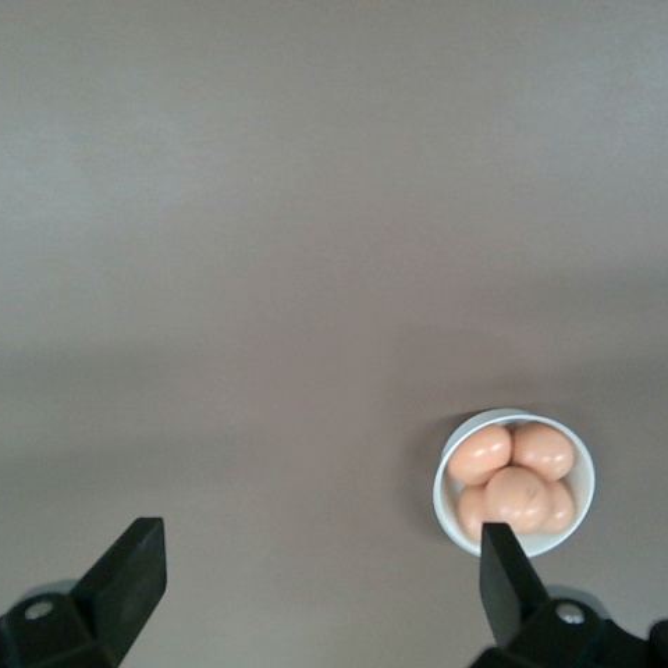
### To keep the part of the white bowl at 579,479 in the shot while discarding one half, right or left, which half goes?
left

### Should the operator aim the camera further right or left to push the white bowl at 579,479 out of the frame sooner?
left

